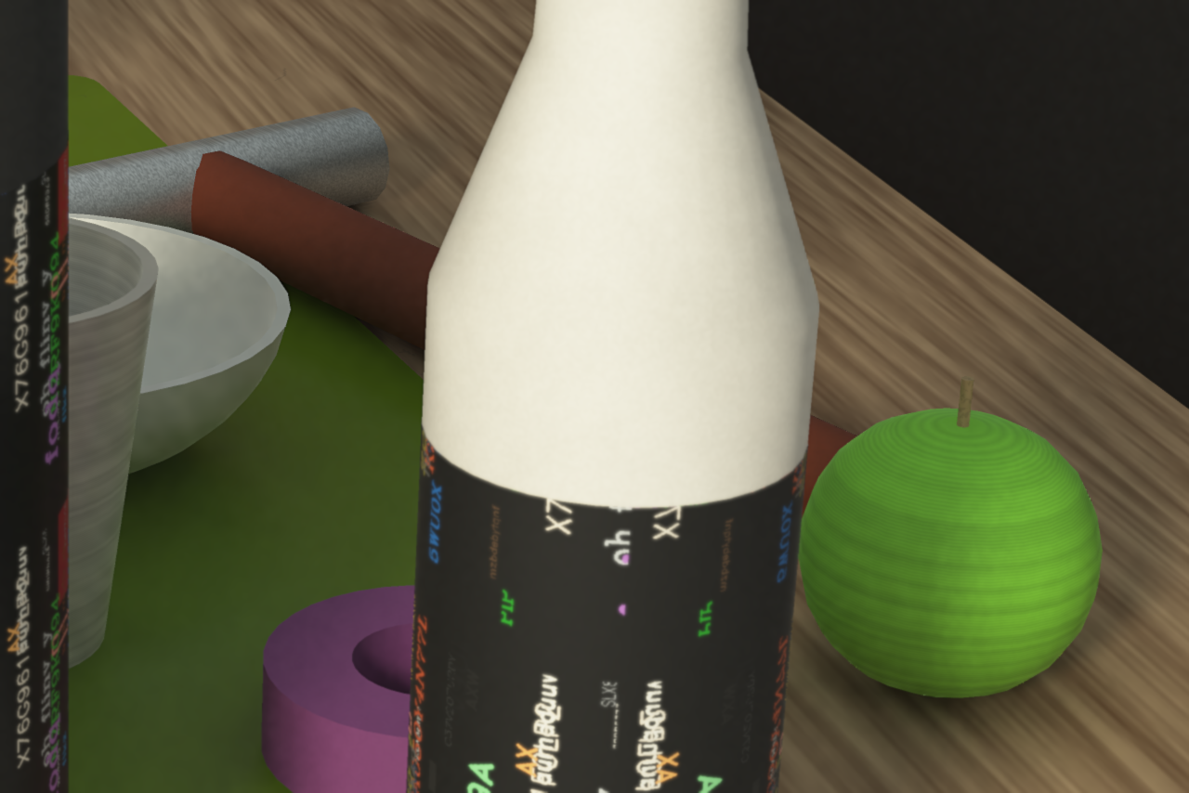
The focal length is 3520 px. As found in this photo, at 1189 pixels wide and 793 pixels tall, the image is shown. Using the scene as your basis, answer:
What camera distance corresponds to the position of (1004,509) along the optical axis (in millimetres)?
693

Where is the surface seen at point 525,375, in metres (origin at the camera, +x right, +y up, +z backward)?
(-0.010, 0.003, -0.516)

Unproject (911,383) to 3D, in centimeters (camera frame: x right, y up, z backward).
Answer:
(7.9, 0.3, -88.2)

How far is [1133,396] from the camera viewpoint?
0.883 m

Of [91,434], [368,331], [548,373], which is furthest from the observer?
[368,331]

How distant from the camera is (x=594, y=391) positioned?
51.3 cm

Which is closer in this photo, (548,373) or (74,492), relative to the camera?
(548,373)

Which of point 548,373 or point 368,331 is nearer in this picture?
point 548,373

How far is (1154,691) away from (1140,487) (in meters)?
0.107

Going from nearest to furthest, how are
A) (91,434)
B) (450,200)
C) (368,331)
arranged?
(91,434) → (368,331) → (450,200)

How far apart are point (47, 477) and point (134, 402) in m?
0.158

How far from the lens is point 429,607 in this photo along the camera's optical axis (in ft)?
1.789

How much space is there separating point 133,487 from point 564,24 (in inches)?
12.21

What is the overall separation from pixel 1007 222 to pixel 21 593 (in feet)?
2.742

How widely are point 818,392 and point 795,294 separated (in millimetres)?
348

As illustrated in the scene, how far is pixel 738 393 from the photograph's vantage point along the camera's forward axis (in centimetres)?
51.9

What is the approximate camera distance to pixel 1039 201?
4.290 feet

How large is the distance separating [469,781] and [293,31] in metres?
0.619

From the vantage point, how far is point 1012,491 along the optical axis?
2.279 feet

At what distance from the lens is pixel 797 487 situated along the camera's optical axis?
1.773ft

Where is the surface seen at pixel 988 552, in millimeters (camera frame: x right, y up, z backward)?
(77, -31, -690)

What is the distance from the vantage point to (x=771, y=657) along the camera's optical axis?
546 mm
